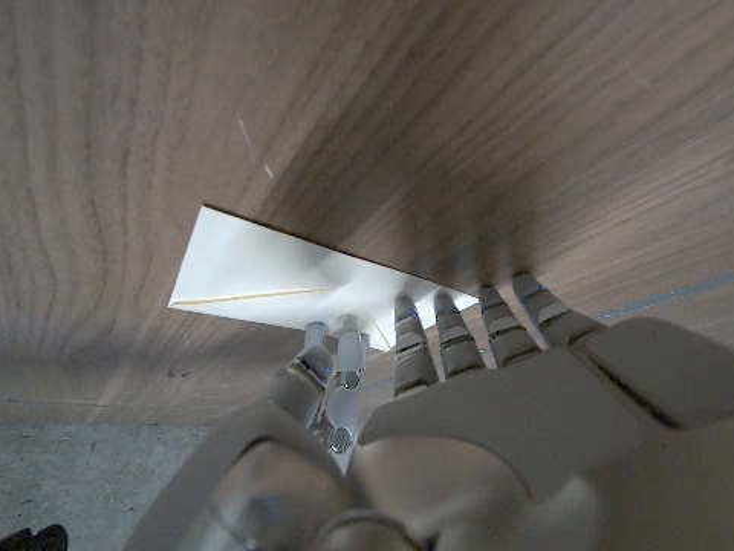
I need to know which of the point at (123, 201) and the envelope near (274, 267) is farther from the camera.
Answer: envelope near (274, 267)
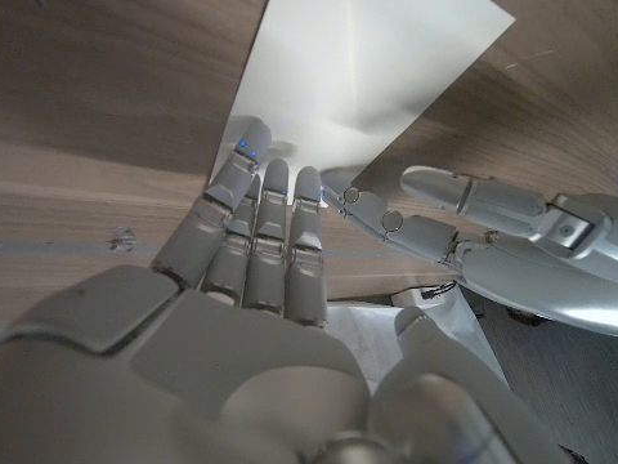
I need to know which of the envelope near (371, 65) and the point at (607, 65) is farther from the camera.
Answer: point at (607, 65)
